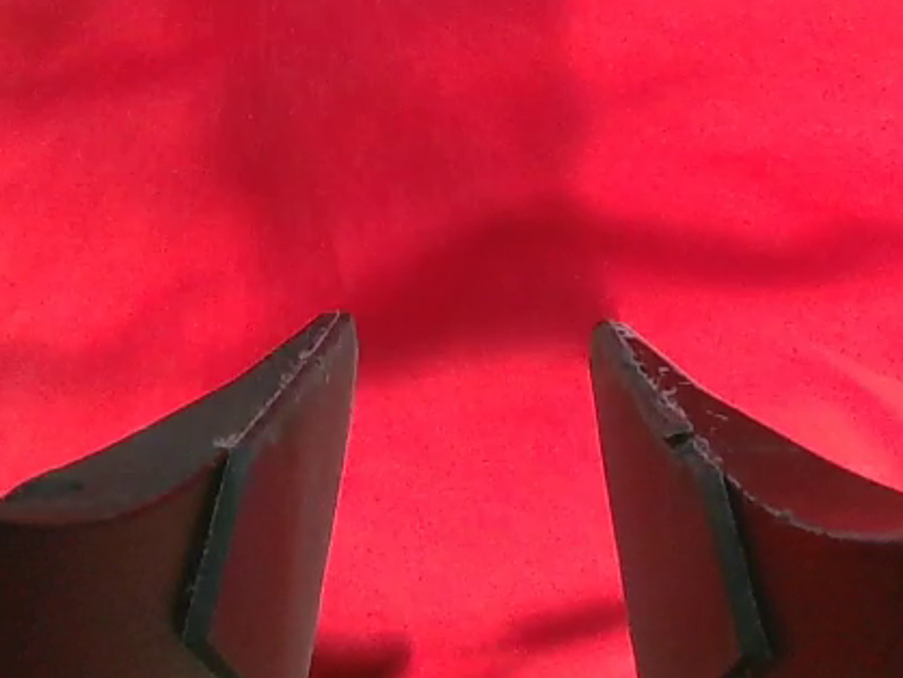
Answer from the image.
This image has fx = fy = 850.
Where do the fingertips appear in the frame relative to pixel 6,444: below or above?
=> Above
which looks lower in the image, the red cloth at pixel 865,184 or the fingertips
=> The fingertips
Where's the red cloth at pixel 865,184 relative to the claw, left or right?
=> Right
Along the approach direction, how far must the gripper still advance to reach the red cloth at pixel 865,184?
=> About 33 millimetres
